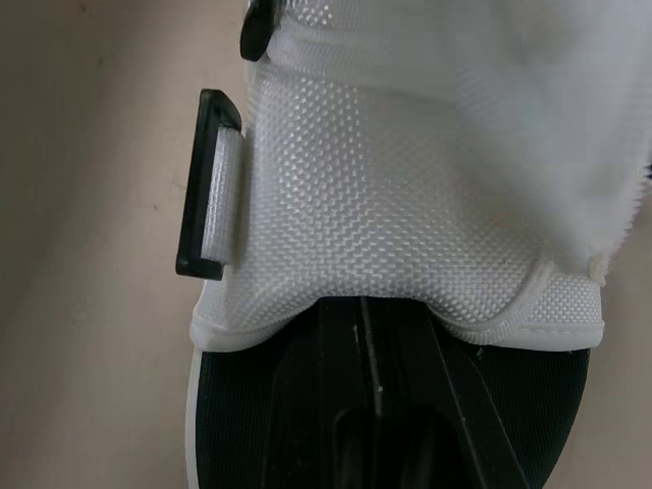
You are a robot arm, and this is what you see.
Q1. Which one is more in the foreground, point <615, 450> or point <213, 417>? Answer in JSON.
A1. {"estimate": "point <213, 417>"}

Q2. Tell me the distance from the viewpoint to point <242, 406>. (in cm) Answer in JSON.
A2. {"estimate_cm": 8.7}

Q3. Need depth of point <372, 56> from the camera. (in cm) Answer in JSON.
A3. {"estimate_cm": 7.0}

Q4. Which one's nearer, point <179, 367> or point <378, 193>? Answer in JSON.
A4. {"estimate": "point <378, 193>"}

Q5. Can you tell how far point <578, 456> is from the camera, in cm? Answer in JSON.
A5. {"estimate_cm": 12.8}

